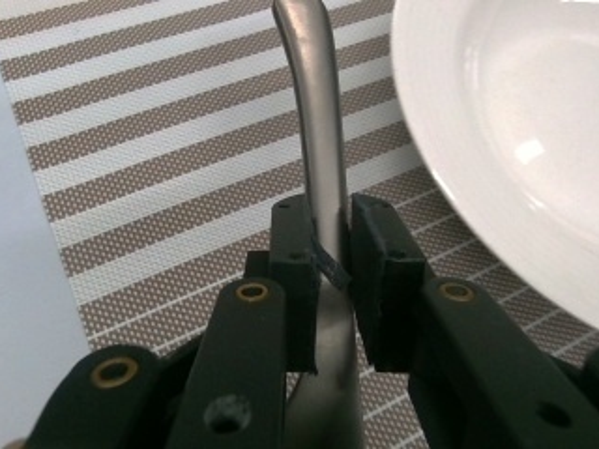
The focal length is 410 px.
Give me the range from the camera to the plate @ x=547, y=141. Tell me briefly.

From the lens, the plate @ x=547, y=141 is about 180 mm away.

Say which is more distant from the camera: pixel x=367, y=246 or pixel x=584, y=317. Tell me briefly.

Out of pixel x=367, y=246 and pixel x=584, y=317, the one further from the camera is pixel x=584, y=317.

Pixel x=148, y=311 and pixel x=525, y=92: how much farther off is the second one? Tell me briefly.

From the camera, pixel x=525, y=92 is more distant than pixel x=148, y=311 by 43 mm.

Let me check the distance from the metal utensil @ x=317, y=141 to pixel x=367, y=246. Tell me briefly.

The metal utensil @ x=317, y=141 and pixel x=367, y=246 sit about 30 mm from each other.

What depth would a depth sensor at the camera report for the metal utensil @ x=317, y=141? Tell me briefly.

From the lens, the metal utensil @ x=317, y=141 is about 101 mm away.

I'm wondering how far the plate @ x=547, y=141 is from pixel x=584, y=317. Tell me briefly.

From pixel x=584, y=317 to the plate @ x=547, y=141 it is 89 mm.

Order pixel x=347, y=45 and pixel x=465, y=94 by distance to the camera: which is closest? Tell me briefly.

Of pixel x=465, y=94 and pixel x=347, y=45, the one nearer the lens is pixel x=465, y=94.

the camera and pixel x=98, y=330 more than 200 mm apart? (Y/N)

N

